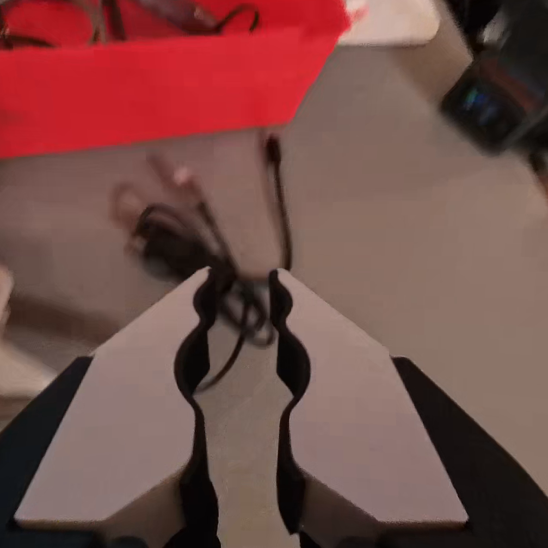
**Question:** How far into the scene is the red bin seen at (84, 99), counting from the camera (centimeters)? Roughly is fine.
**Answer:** about 29 cm

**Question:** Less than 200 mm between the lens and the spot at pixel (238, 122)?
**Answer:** no

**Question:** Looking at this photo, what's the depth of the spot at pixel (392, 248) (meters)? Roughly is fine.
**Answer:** about 0.37 m

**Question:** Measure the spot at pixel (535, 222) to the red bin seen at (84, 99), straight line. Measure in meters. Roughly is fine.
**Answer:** about 0.39 m

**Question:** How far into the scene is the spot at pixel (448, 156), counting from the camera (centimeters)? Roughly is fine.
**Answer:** about 43 cm

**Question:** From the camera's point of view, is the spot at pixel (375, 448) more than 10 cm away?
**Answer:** no

